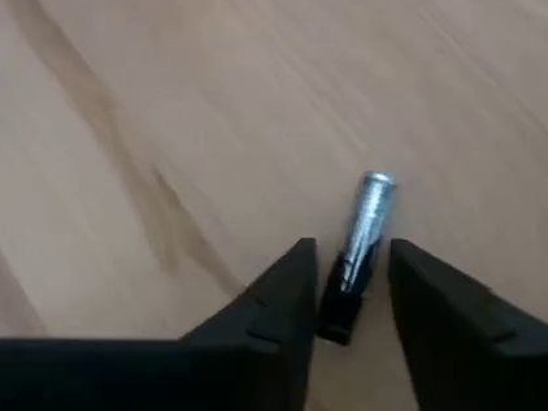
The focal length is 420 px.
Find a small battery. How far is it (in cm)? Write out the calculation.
Location: (348, 278)
Opposite edges: (329, 340), (382, 173)
Size in pixels = sqrt((382 - 329)^2 + (340 - 173)^2) = 175 px
True size ≈ 4.5 cm
Distance from the camera = focal length * true size / size in pixels = 420 * 4.5 / 175 = 10.8 cm
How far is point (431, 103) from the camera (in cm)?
11.9
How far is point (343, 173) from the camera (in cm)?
11.5
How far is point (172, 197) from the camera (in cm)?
11.5
